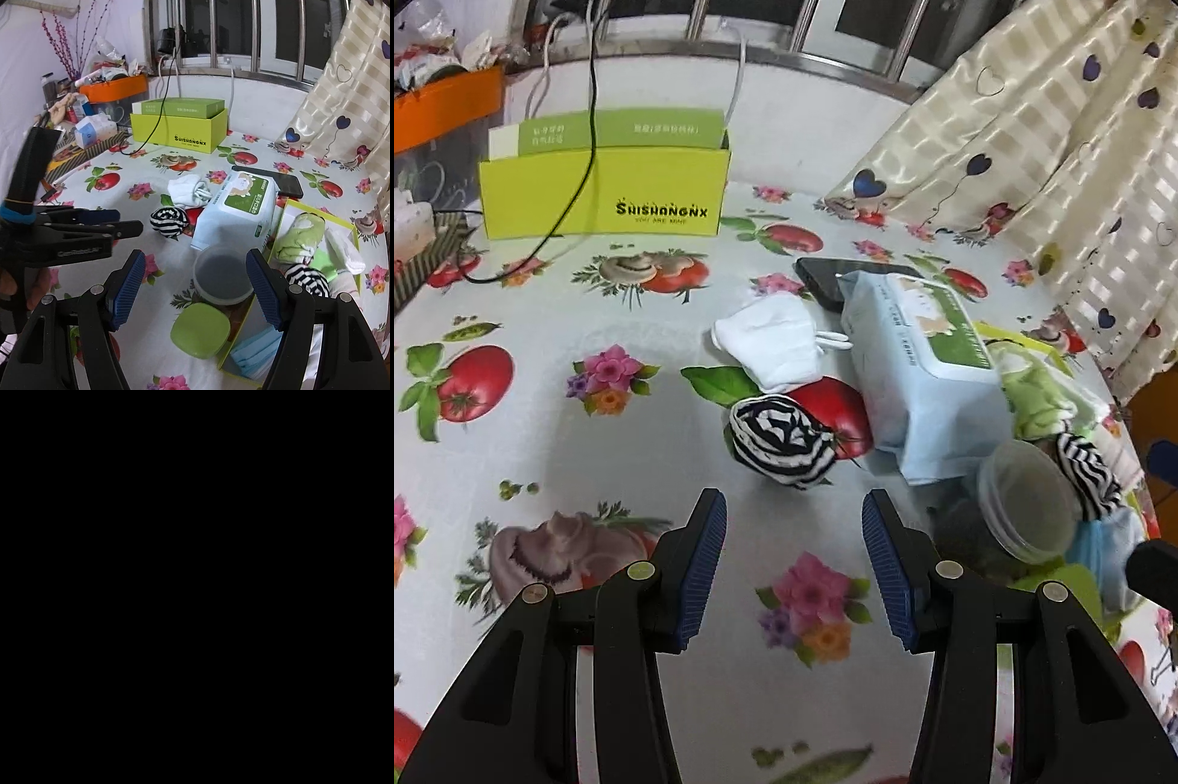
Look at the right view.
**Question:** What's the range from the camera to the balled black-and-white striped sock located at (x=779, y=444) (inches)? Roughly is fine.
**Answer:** 7

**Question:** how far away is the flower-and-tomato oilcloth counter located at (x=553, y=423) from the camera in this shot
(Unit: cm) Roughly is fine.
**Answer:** 18

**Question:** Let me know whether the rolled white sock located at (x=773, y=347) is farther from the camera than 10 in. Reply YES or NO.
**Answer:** NO

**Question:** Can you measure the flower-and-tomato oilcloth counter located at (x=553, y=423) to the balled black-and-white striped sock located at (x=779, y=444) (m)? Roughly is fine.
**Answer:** 0.13

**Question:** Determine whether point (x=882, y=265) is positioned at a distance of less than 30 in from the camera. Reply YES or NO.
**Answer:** YES

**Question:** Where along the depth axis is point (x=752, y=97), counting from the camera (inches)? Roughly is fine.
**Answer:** 15

